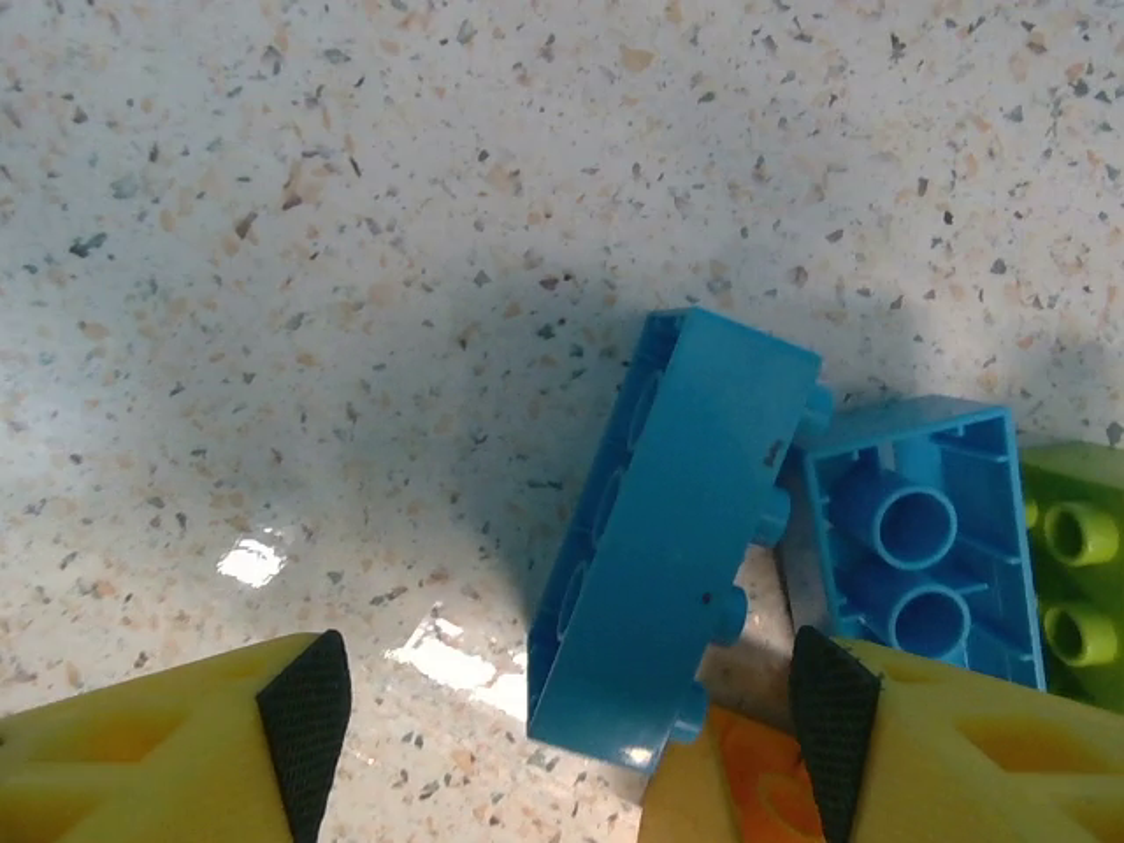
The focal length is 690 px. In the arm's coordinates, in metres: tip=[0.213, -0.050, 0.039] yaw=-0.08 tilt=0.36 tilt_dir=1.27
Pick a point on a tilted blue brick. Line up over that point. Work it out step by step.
Tilted blue brick: pixel (659, 529)
Where the gripper would land: (571, 671)
Offset right in the picture ≈ 0.011 m
Offset up in the picture ≈ 0.020 m
Picture right, in the arm's axes = (cos(yaw), sin(yaw)) = (cos(-0.08), sin(-0.08)) = (0.997, -0.080)
Picture up, in the arm's axes = (-sin(yaw), cos(yaw)) = (0.080, 0.997)
Move = offset right · picture right + offset up · picture up = 0.011 · (0.997, -0.080) + 0.020 · (0.080, 0.997) = (0.013, 0.019) m
New position = tip + move = (0.213, -0.050) + (0.013, 0.019) = (0.226, -0.031) m
Length of the move = √(0.013² + 0.019²) = 0.023 m
Lined up already (within 0.02 m)? 0.023 ≥ 0.02, so no
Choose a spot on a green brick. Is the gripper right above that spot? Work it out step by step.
Green brick: pixel (1072, 569)
Where the gripper would land: (571, 671)
Offset right in the picture ≈ 0.078 m
Offset up in the picture ≈ 0.010 m
Picture right, in the arm's axes = (cos(yaw), sin(yaw)) = (cos(-0.08), sin(-0.08)) = (0.997, -0.080)
Picture up, in the arm's axes = (-sin(yaw), cos(yaw)) = (0.080, 0.997)
Move = offset right · picture right + offset up · picture up = 0.078 · (0.997, -0.080) + 0.010 · (0.080, 0.997) = (0.079, 0.004) m
New position = tip + move = (0.213, -0.050) + (0.079, 0.004) = (0.292, -0.046) m
Length of the move = √(0.079² + 0.004²) = 0.079 m
Lined up (within 0.02 m)? 0.079 ≥ 0.02, so no
